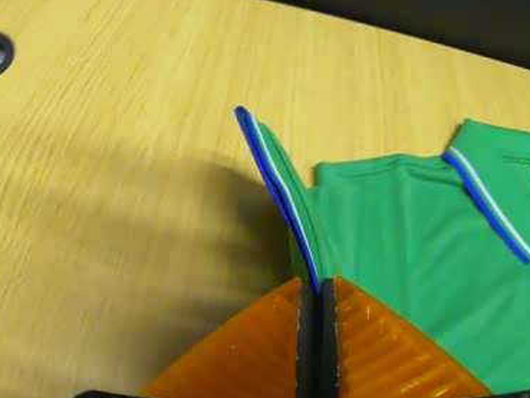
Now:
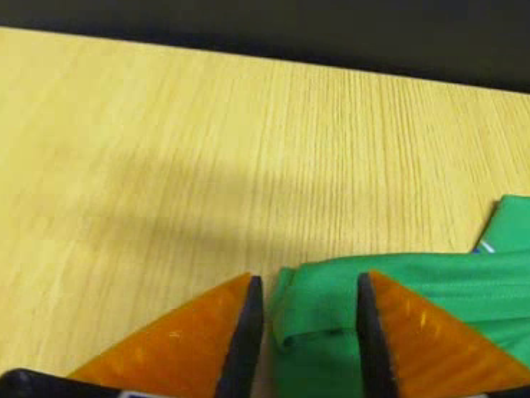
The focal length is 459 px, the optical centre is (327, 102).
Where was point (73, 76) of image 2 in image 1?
[145, 6]
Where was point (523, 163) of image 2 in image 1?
[481, 105]
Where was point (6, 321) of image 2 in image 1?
[104, 175]
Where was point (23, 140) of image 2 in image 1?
[110, 48]
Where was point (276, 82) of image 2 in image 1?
[303, 26]
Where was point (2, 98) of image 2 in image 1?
[85, 17]
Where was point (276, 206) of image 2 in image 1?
[307, 107]
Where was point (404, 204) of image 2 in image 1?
[394, 117]
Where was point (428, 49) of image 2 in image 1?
[417, 15]
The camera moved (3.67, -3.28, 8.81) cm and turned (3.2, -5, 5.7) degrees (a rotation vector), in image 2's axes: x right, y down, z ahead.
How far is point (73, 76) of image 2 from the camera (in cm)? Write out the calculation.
Match in image 1: (145, 6)
Lens distortion: too large to triangulate
Depth by eye: about 24.1 cm
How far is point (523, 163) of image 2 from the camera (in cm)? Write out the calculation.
Match in image 1: (481, 105)
Lens distortion: too large to triangulate
Depth by eye: about 25.0 cm
